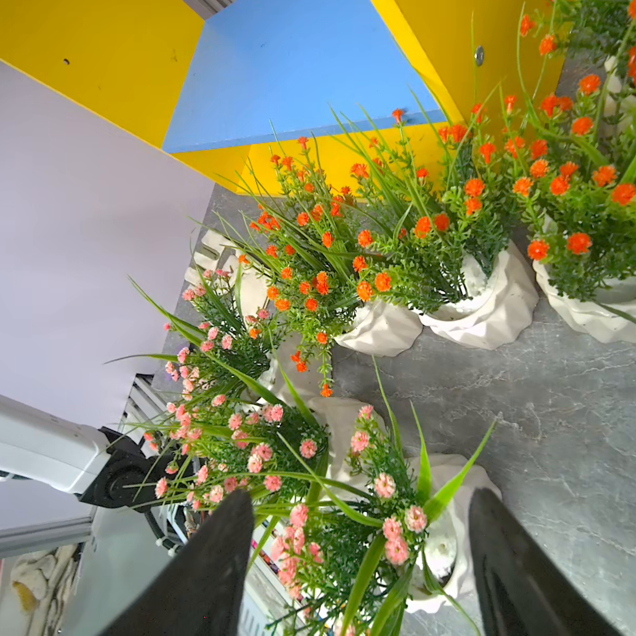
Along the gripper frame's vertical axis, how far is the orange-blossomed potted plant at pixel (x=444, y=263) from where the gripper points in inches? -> up by 0.6
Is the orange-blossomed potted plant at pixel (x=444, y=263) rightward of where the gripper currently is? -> yep
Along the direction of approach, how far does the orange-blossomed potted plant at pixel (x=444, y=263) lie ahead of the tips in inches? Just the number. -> 5.5
